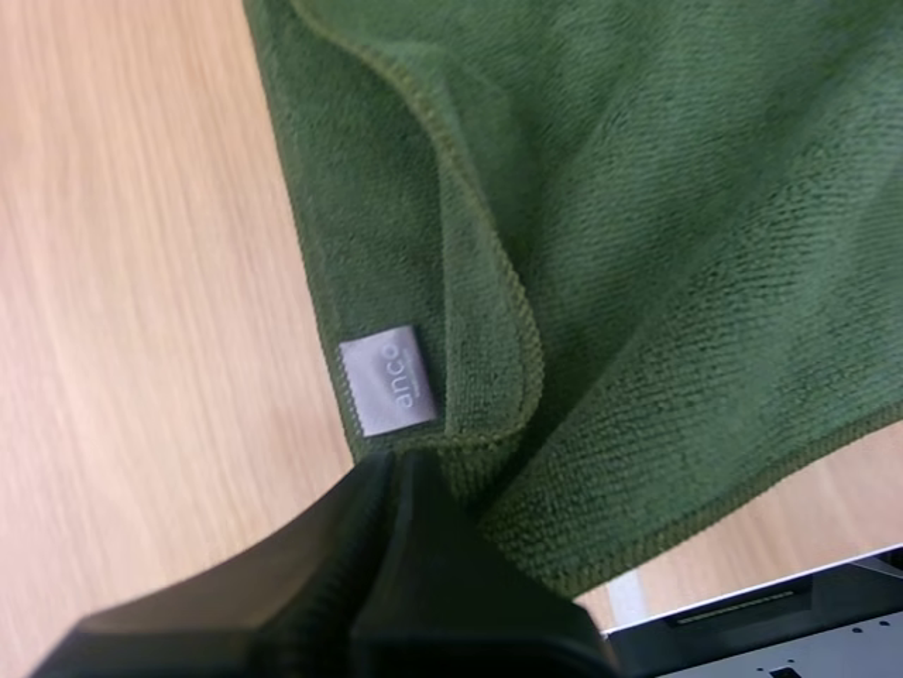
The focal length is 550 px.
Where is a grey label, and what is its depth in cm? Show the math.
Position in the image: (388, 380)
Endpoints: (374, 333), (402, 428)
Apparent size = sqrt((402 - 374)**2 + (428 - 333)**2) = 99 px
Actual size ~ 3.2 cm
Distance from the camera = focal length * actual size / apparent size = 550 * 3.2 / 99 = 17.8 cm
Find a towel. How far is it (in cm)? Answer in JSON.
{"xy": [635, 213], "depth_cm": 19.1}
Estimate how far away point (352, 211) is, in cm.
18.6
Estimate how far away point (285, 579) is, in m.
0.07
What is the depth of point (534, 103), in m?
0.20
